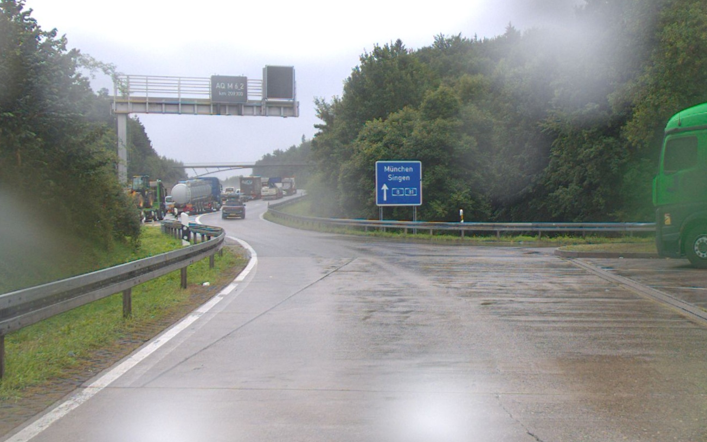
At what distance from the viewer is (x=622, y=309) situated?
12.5m

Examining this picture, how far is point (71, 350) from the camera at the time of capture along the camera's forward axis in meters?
8.55

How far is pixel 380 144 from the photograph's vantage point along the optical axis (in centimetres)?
5164

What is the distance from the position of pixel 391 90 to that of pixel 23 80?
43364 millimetres

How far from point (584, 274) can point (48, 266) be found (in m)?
10.9

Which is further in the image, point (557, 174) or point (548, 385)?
point (557, 174)

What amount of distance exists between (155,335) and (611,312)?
20.4 feet

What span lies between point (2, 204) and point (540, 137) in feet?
150

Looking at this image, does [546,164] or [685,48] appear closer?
[685,48]

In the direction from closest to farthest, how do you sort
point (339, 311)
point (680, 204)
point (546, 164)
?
1. point (339, 311)
2. point (680, 204)
3. point (546, 164)

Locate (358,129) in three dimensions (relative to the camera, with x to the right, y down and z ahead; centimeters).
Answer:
(37, -599, 5997)

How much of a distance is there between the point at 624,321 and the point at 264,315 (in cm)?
473

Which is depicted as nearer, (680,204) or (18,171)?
(18,171)

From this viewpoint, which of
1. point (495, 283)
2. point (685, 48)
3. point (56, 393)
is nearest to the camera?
point (56, 393)

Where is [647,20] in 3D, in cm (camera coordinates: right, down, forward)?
(819, -533, 2374)

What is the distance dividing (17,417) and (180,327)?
4.33 m

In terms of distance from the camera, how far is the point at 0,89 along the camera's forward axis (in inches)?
647

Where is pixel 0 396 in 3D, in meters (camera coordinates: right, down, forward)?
(-2.67, 1.27, 6.90)

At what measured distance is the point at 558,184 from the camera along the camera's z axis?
56.8 m

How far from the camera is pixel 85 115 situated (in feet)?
60.5

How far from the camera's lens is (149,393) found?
276 inches

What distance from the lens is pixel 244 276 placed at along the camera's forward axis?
17900mm

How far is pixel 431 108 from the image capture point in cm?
5257
